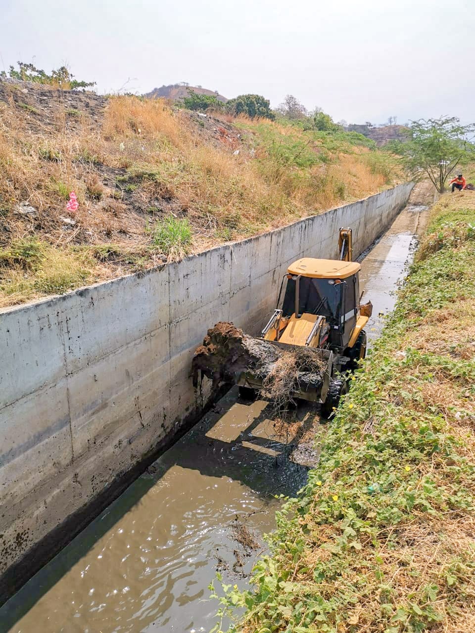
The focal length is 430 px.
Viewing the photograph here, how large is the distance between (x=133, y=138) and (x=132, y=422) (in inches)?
329

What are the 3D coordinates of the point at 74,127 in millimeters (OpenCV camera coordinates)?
(-3936, -4571, 10328)

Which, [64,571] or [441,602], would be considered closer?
[441,602]

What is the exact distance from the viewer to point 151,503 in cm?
562

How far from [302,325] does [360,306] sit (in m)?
2.79

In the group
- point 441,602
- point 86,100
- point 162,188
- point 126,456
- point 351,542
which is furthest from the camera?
point 86,100

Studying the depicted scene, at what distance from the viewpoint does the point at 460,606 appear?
247 centimetres

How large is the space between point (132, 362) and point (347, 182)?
60.8 feet

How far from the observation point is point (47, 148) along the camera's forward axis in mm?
8195

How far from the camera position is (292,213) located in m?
12.4

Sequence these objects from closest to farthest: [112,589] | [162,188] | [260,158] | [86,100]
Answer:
[112,589] < [162,188] < [86,100] < [260,158]

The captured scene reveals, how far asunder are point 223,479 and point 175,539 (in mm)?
1142

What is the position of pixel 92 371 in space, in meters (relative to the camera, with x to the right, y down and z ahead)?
(-1.75, 0.66, 5.13)

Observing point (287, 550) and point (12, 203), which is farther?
point (12, 203)

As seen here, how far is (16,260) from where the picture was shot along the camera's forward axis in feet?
18.0

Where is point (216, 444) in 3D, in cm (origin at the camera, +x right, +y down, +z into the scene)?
(-33, 205, 680)

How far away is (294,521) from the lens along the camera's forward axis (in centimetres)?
351

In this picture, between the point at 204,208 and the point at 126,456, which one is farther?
the point at 204,208

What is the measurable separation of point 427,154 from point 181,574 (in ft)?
103

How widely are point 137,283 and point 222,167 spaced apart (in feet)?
21.6

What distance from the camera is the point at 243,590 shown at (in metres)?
4.43

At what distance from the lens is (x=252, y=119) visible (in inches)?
1054

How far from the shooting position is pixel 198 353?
6754 millimetres
